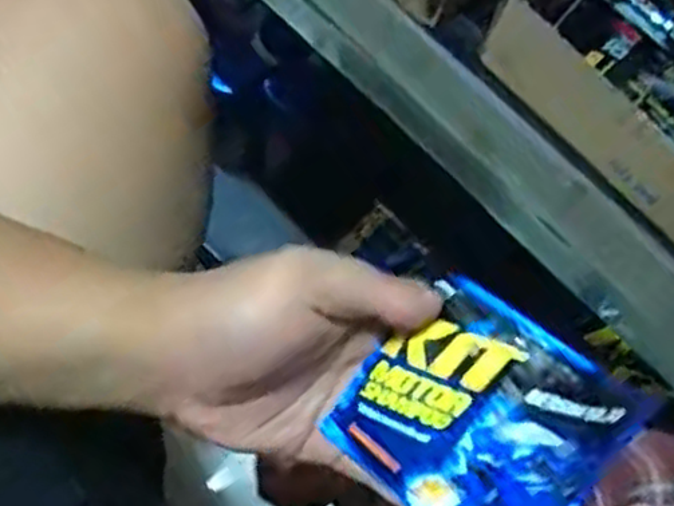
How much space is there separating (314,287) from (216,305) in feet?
0.129

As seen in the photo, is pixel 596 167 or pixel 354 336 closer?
pixel 354 336

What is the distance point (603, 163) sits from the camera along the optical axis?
473 millimetres

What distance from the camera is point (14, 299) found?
355 millimetres

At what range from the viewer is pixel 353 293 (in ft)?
1.146

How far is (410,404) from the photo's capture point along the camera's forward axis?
35.7cm

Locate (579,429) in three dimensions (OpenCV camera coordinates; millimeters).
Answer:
(93, 68, 349)

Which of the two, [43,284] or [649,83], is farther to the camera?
[649,83]

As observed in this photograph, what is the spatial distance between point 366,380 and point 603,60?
233mm

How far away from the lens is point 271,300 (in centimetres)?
34.8

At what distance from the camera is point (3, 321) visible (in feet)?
1.154

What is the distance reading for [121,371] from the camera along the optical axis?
355 mm

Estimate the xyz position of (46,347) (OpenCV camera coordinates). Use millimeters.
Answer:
(-117, 38, 353)

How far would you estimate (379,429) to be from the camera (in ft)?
1.185

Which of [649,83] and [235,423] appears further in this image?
[649,83]

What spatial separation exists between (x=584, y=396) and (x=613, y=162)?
168 millimetres

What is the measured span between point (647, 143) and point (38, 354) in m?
0.304

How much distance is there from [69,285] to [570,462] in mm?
211

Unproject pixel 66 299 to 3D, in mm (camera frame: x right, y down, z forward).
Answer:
(-110, 19, 358)

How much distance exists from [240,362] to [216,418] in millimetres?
30

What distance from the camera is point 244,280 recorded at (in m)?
0.351
